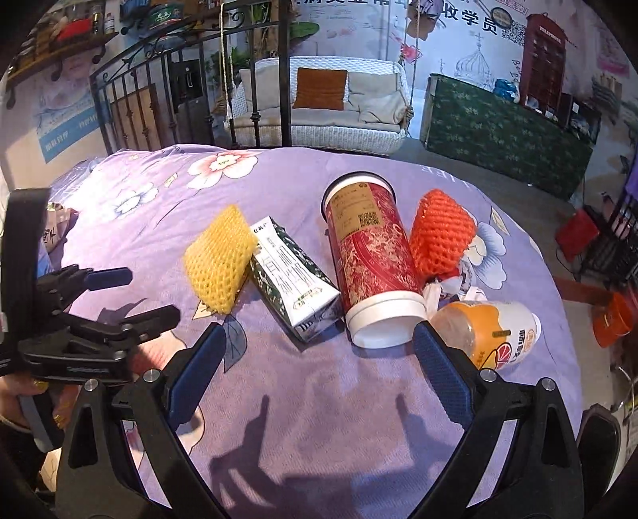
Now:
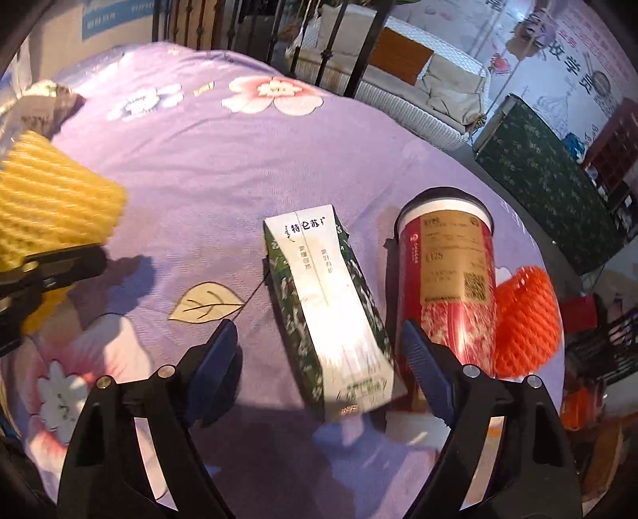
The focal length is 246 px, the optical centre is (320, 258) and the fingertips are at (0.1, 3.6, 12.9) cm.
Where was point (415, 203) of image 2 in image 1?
[326, 195]
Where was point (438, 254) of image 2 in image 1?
[341, 214]
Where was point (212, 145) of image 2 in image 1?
[191, 215]
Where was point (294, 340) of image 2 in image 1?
[264, 289]
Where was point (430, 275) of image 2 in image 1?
[339, 228]
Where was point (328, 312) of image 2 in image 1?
[277, 264]
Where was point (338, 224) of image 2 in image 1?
[274, 223]
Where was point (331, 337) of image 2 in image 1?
[282, 276]
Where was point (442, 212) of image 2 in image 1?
[340, 190]
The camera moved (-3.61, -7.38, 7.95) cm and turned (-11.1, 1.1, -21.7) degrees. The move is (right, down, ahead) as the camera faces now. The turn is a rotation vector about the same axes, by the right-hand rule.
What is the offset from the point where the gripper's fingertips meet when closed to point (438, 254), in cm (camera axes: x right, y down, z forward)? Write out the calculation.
In image 1: (341, 214)
Lens distortion: small
Without the rotation = (341, 214) rotated by (11.1, -1.1, 21.7) degrees = (362, 175)
Disparity in y = 175 - 254 = -79 px
Pixels from centre = 175 - 258 = -83 px
Depth = (focal length · move down - pixels from centre · move ahead) / disparity = (246 · (-7.38) - (-83) · 7.95) / (-79) = (-1815.48 - (-659.85)) / (-79) = -1155.63 / (-79) = 14.6 cm
Right of the camera ≈ 7.5 cm
Down from the camera ≈ -0.3 cm
Offset = (right, down, depth) - fingertips = (7.5, -0.3, 14.6) - (0.1, 3.6, 12.9) = (7.4, -3.9, 1.7) cm
Would closing now pinch that exact spot? no
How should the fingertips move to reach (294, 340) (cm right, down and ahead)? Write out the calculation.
In image 1: (264, 289)
Lens distortion: small
Without the rotation = (264, 289) rotated by (11.1, -1.1, 21.7) degrees = (260, 218)
Disparity in y = 218 - 340 = -122 px
Pixels from centre = 218 - 258 = -40 px
Depth = (focal length · move down - pixels from centre · move ahead) / disparity = (246 · (-7.38) - (-40) · 7.95) / (-122) = (-1815.48 - (-318)) / (-122) = -1497.48 / (-122) = 12.3 cm
Right of the camera ≈ -1.4 cm
Down from the camera ≈ 4.3 cm
Offset = (right, down, depth) - fingertips = (-1.4, 4.3, 12.3) - (0.1, 3.6, 12.9) = (-1.5, 0.7, -0.6) cm
Would closing now pinch that exact spot? yes
